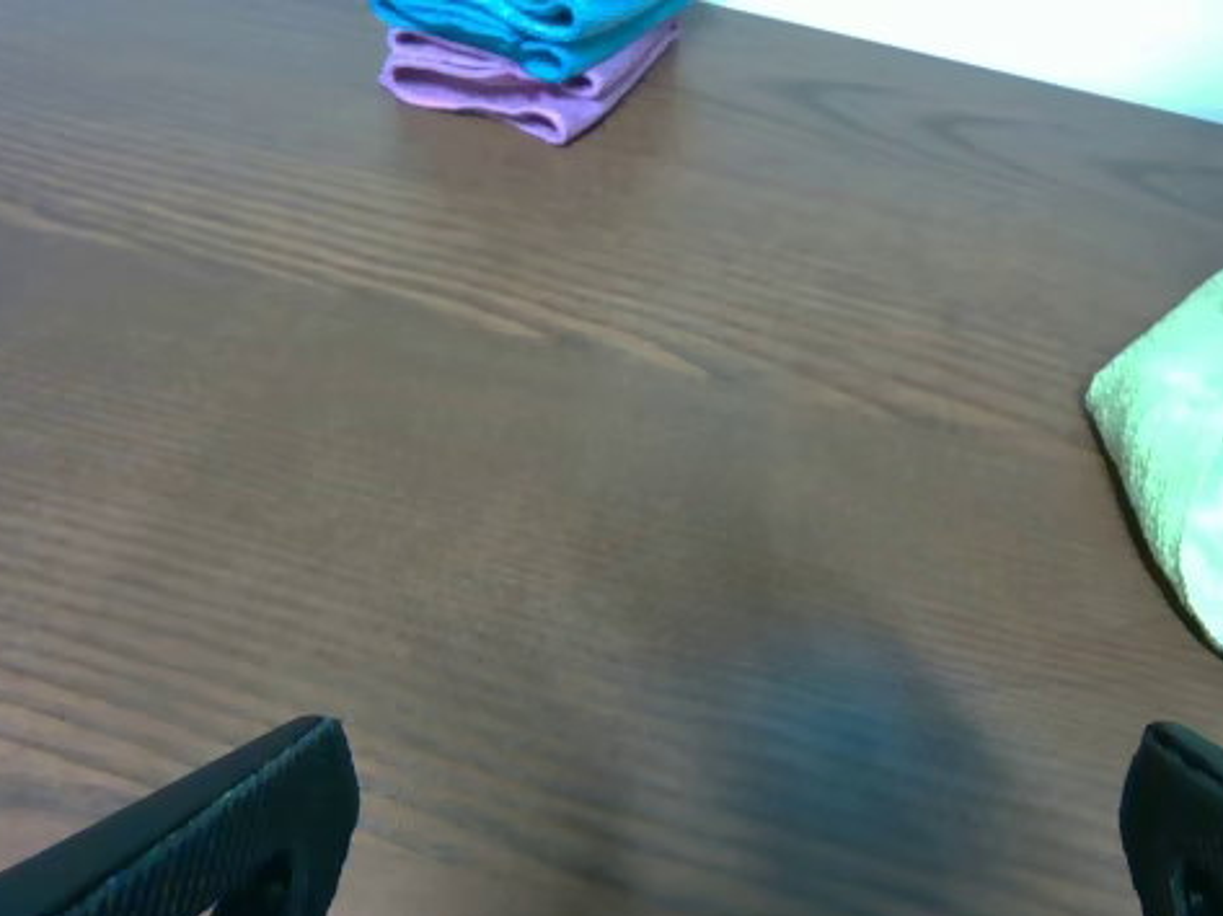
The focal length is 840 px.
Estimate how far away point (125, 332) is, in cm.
29.0
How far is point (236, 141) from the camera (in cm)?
37.3
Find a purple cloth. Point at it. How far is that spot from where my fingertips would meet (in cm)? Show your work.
Where the fingertips would meet: pixel (724, 764), depth: about 9.5 cm
Purple cloth: pixel (443, 76), depth: about 40.7 cm
Forward = object depth - fingertip depth = 40.7 - 9.5 = 31.2 cm
Right of the fingertips: about -14.0 cm
Down from the fingertips: about -22.4 cm
Distance = sqrt(forward^2 + right^2 + down^2) = sqrt(31.2^2 + (-14.0)^2 + (-22.4)^2) = 40.9 cm
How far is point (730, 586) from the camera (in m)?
0.261
